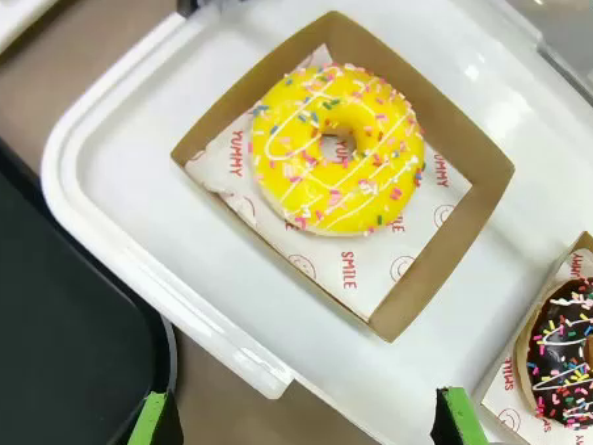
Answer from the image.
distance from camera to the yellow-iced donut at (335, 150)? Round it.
approximately 25 cm
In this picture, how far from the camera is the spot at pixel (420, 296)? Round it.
approximately 24 cm
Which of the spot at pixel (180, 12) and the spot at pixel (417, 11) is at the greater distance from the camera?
the spot at pixel (417, 11)
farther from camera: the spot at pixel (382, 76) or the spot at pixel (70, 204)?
the spot at pixel (382, 76)
